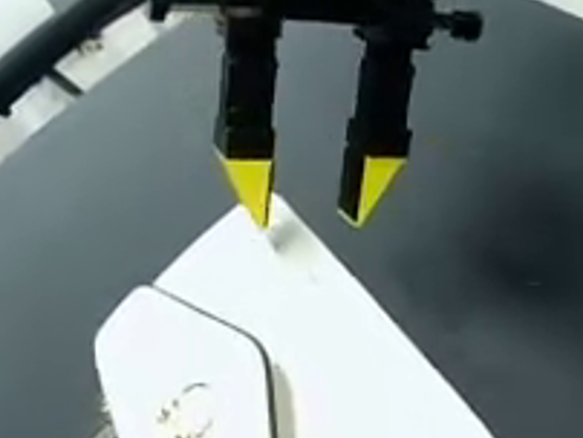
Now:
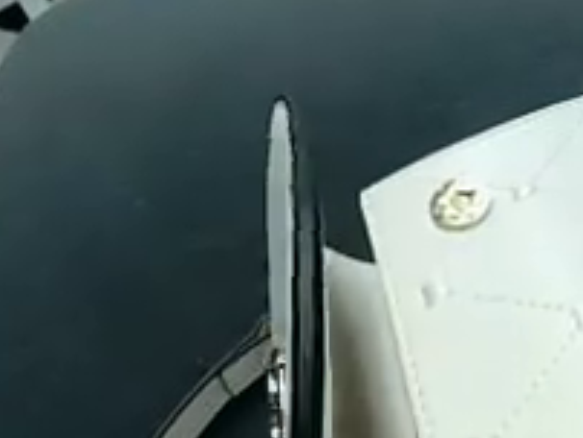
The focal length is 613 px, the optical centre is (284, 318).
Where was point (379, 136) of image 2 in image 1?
hidden
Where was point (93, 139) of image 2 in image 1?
out of view
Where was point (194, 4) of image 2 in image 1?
[26, 216]
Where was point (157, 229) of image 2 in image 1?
[32, 404]
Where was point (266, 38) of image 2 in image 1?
[75, 238]
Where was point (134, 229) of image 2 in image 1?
[19, 408]
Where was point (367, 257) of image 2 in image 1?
hidden
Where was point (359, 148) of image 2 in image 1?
hidden
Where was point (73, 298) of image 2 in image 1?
out of view
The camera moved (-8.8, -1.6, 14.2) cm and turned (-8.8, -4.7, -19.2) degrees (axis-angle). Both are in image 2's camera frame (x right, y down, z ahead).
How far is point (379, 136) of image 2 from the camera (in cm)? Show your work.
Match in image 1: hidden, so can't triangulate
Depth ≈ 27.8 cm
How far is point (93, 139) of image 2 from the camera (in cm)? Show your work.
Match in image 1: out of view, so can't triangulate
Depth ≈ 37.3 cm
